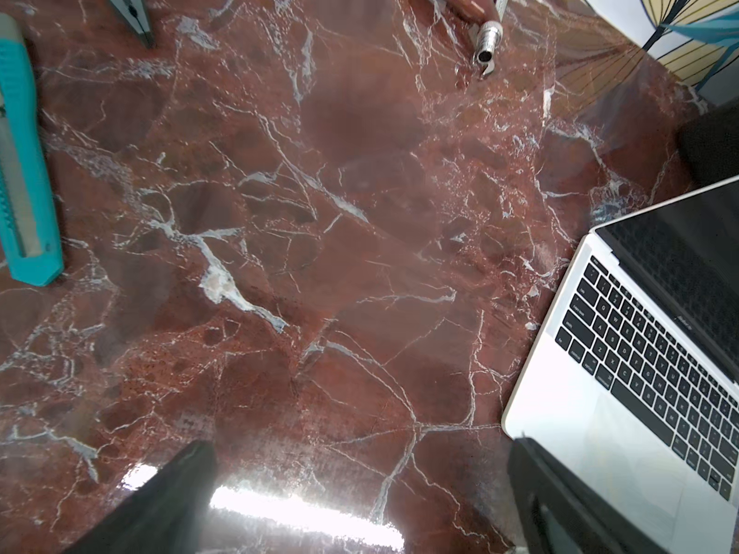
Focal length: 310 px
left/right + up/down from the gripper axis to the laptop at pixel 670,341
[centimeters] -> The gripper should go 33.8 centimeters right and 12.4 centimeters down.
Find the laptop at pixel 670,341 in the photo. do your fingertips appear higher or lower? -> The fingertips are lower in the photo.
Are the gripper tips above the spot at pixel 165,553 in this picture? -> Yes.
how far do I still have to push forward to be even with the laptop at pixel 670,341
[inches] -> 8.2 inches.
